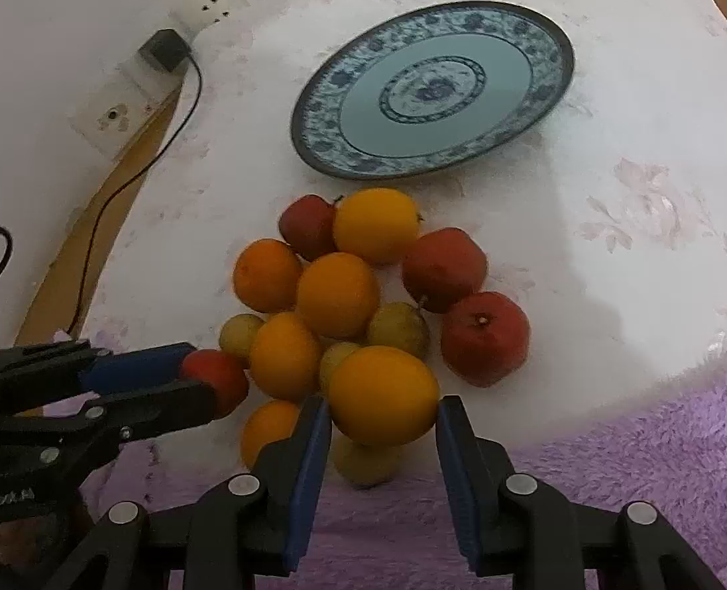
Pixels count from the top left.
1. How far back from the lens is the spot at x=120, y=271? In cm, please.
approx. 31 cm
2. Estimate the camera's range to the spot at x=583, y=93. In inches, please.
approx. 7 in
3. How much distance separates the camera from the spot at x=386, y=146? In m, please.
approx. 0.21 m
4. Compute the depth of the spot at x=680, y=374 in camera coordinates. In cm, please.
approx. 11 cm
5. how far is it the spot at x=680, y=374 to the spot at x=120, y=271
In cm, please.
approx. 38 cm
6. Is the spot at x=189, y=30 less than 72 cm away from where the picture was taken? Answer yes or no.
yes
